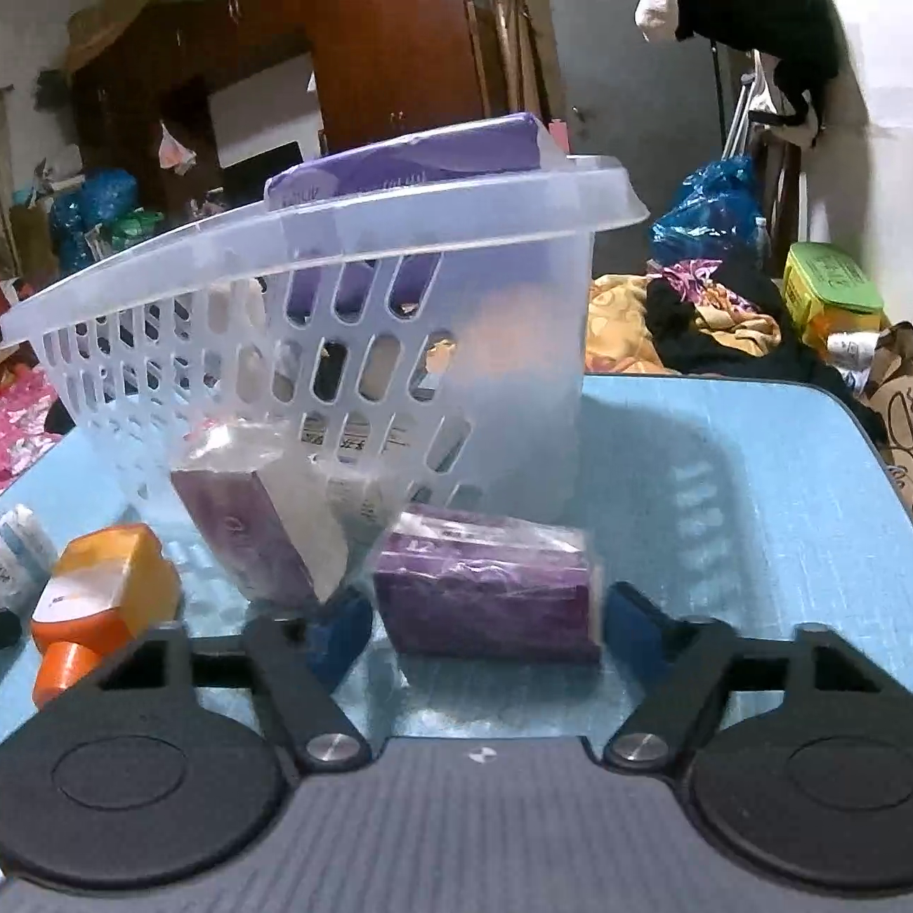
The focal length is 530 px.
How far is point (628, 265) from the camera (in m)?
2.339
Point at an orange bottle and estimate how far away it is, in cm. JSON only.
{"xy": [102, 583], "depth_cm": 14.4}
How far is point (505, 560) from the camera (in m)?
0.130
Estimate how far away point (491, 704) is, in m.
0.142
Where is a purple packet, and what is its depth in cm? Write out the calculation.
Position in the image: (489, 590)
Edges: (373, 577), (600, 590)
Apparent size = sqrt((600 - 373)^2 + (590 - 577)^2) = 227 px
True size: about 5.8 cm
Distance = focal length * true size / apparent size = 530 * 5.8 / 227 = 13.5 cm
